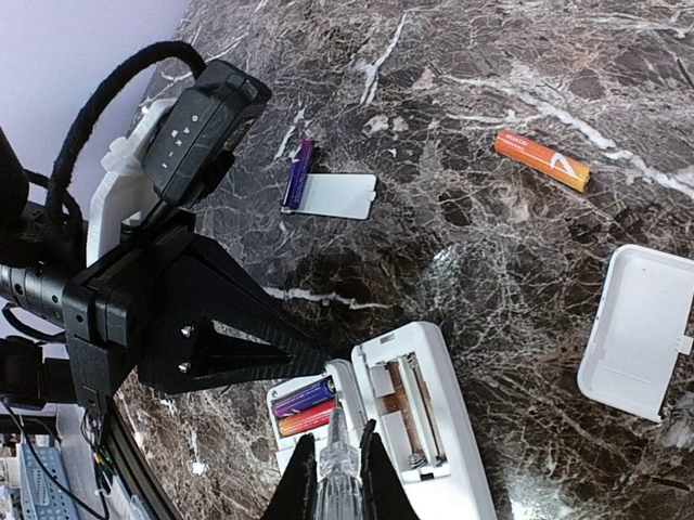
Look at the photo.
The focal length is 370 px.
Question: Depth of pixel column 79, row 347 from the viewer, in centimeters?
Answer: 11.2 cm

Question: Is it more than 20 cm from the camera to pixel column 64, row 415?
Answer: yes

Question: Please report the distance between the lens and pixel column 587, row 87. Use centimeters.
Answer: 12.5 cm

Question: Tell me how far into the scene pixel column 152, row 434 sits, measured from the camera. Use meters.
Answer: 0.287 m

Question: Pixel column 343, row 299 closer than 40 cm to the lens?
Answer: yes

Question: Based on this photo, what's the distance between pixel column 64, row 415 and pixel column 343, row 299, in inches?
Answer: 25.6 in

